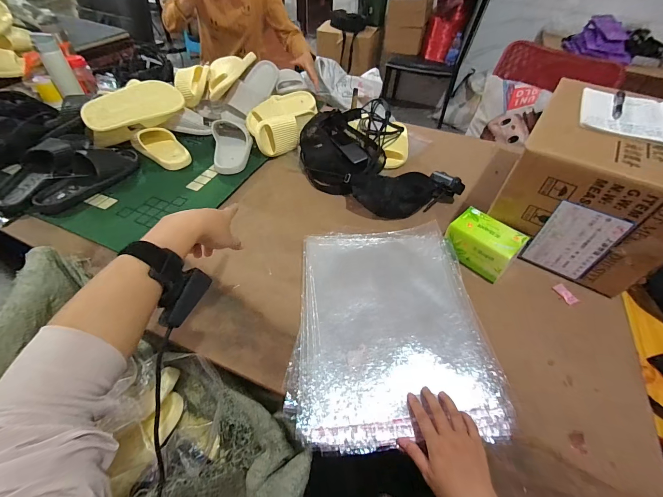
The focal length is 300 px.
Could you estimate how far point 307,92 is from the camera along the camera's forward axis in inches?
38.57

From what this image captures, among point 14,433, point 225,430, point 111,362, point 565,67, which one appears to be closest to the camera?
point 14,433

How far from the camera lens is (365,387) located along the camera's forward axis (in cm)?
48.1

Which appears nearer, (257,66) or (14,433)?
(14,433)

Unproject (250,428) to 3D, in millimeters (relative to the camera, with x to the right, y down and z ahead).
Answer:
(-150, 333, 562)

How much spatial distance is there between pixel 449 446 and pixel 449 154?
0.776 metres

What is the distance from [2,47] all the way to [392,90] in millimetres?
2111

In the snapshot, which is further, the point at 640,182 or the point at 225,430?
the point at 225,430

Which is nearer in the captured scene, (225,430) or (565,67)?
(225,430)

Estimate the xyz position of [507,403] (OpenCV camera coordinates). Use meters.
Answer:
(0.268, 0.237, 0.462)

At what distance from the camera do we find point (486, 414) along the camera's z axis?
0.457 metres

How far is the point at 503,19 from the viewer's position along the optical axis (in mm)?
1786

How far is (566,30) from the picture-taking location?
5.393 ft

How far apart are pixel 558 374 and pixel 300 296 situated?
1.497 ft

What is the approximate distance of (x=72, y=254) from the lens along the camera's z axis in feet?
2.000

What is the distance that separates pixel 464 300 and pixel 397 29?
6.714 ft

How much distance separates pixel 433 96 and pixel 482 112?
1.091 meters

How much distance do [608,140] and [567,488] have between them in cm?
54.4

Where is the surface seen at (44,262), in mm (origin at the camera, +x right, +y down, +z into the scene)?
(-520, 25, 549)

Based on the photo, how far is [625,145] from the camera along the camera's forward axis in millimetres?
516

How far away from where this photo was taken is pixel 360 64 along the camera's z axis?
6.773 ft

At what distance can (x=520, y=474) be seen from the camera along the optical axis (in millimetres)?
416

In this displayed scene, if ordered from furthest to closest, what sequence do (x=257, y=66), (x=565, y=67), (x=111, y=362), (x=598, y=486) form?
(x=565, y=67)
(x=257, y=66)
(x=598, y=486)
(x=111, y=362)
